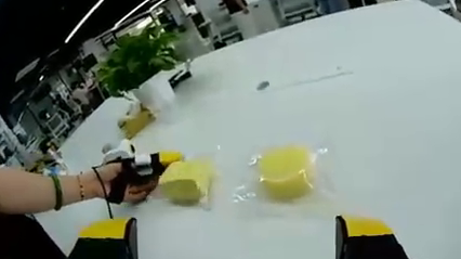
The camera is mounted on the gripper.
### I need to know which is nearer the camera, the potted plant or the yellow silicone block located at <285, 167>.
The yellow silicone block.

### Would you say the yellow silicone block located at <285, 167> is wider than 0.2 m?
No.

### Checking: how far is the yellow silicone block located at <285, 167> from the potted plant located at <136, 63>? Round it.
0.61 m.

